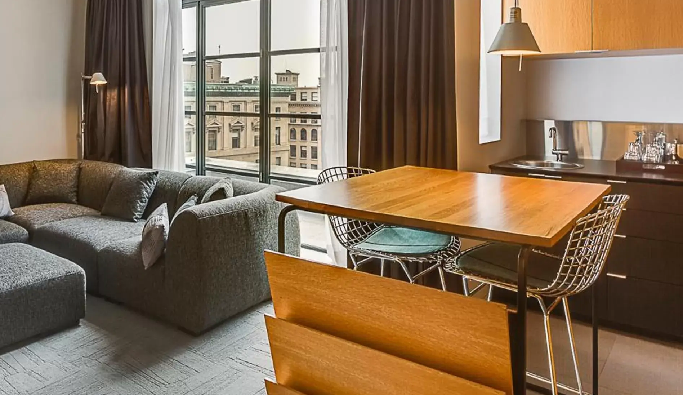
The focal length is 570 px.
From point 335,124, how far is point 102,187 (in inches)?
87.9

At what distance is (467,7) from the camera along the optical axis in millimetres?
3594

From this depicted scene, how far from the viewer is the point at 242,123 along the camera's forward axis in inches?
187

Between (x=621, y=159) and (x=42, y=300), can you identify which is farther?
(x=621, y=159)

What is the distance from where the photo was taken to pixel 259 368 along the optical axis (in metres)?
2.89

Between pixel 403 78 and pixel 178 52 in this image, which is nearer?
pixel 403 78

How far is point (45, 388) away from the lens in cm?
256

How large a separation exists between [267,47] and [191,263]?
2.08 m

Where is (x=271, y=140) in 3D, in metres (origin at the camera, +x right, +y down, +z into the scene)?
(-0.58, -0.47, 4.56)

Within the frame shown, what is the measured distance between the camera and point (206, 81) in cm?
498

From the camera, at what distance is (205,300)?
3172 millimetres

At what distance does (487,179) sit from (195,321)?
1.75m

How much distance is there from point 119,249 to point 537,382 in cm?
251

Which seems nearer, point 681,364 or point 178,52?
point 681,364

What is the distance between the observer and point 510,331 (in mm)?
1711

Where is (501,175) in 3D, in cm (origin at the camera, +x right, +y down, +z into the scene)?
(87, -13, 328)

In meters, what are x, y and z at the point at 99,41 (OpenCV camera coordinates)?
(-2.41, -1.56, 5.31)

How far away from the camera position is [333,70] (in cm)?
394

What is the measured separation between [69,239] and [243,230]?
141 centimetres

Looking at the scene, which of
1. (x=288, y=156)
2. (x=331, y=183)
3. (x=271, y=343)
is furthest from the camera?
(x=288, y=156)

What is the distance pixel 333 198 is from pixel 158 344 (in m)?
1.67

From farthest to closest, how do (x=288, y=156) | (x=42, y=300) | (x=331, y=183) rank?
(x=288, y=156)
(x=42, y=300)
(x=331, y=183)

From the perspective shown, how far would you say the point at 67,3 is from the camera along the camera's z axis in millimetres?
5353
